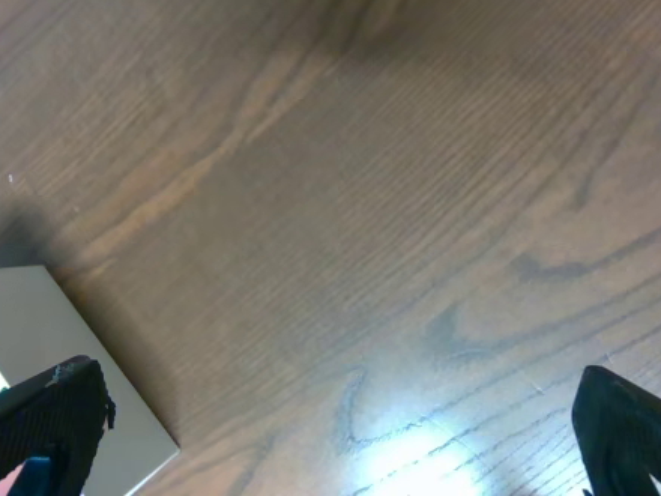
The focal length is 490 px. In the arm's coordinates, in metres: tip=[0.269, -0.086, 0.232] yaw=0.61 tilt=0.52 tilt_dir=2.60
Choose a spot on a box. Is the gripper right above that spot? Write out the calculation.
Box: at (2, 307)
Where the gripper would land: (415, 290)
Error right in the image: about -0.277 m
Error up in the image: about -0.015 m
Image right, in the arm's axes = (cos(yaw), sin(yaw)) = (cos(0.61), sin(0.61)) = (0.820, 0.573)
Image up, in the arm's axes = (-sin(yaw), cos(yaw)) = (-0.573, 0.820)
Move = error right * image right + error up * image up = -0.277 * (0.820, 0.573) + (-0.015) * (-0.573, 0.820) = (-0.219, -0.171) m
Target = tip + move = (0.269, -0.086) + (-0.219, -0.171) = (0.050, -0.257) m
Distance to move = sqrt((-0.219)^2 + (-0.171)^2) = 0.278 m
Lined up (within 0.02 m)? 0.278 >= 0.02, so no
